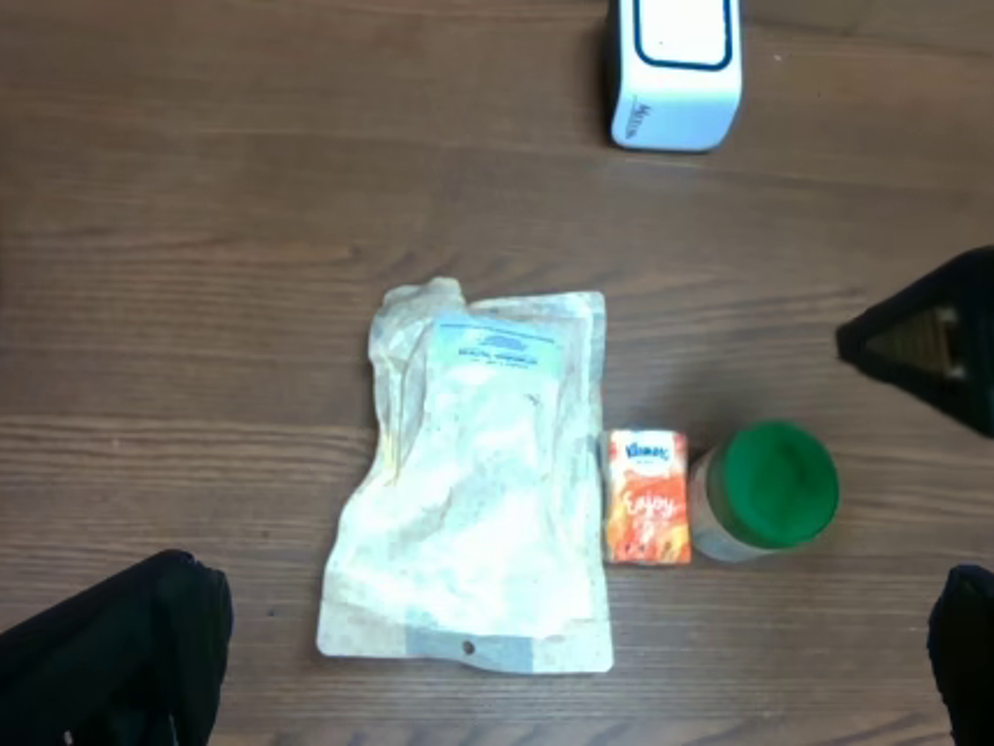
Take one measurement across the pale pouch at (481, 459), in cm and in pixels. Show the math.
Actual size ~ 21.1 cm
Edges: (463, 660), (496, 300)
Apparent size = sqrt((496 - 463)**2 + (660 - 300)**2) = 362 px
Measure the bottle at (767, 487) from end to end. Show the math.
Actual size ~ 8.2 cm
Edges: (689, 508), (835, 470)
Apparent size = sqrt((835 - 689)**2 + (508 - 470)**2) = 151 px
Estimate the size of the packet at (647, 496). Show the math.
Actual size ~ 7.5 cm
Edges: (647, 432), (647, 564)
Apparent size = 564 - 432 = 132 px
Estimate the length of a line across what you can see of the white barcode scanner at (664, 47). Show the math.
Actual size ~ 9.3 cm
Edges: (608, 47), (740, 47)
Apparent size = 740 - 608 = 132 px
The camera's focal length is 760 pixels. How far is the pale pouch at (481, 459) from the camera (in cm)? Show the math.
Distance = focal length * actual size / apparent size = 760 * 21.1 / 362 = 44.3 cm
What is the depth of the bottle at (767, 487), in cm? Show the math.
Distance = focal length * actual size / apparent size = 760 * 8.2 / 151 = 41.3 cm
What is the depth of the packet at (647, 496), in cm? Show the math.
Distance = focal length * actual size / apparent size = 760 * 7.5 / 132 = 43.2 cm
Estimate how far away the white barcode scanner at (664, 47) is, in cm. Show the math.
Distance = focal length * actual size / apparent size = 760 * 9.3 / 132 = 53.5 cm
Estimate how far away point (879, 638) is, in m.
0.459
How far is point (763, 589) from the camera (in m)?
0.457
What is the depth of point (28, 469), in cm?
40.4
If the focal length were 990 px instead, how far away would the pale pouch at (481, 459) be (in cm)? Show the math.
Distance = focal length * actual size / apparent size = 990 * 21.1 / 362 = 57.7 cm
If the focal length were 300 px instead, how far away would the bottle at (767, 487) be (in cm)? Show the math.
Distance = focal length * actual size / apparent size = 300 * 8.2 / 151 = 16.3 cm
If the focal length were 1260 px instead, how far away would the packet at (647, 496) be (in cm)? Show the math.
Distance = focal length * actual size / apparent size = 1260 * 7.5 / 132 = 71.6 cm
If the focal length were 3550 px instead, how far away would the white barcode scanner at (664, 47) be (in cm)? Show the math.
Distance = focal length * actual size / apparent size = 3550 * 9.3 / 132 = 250.1 cm
